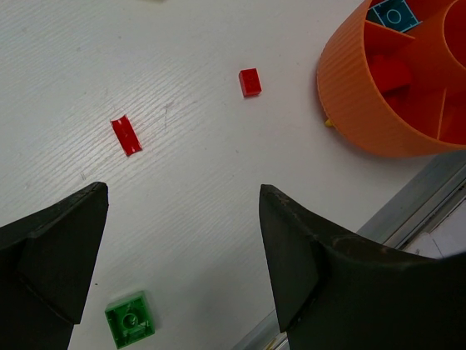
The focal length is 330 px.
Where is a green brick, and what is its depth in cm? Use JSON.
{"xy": [130, 319], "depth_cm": 26.5}
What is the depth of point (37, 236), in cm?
8.6
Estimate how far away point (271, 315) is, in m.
0.29
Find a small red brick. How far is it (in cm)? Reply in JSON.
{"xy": [250, 82], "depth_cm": 31.6}
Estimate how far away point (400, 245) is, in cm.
31.9
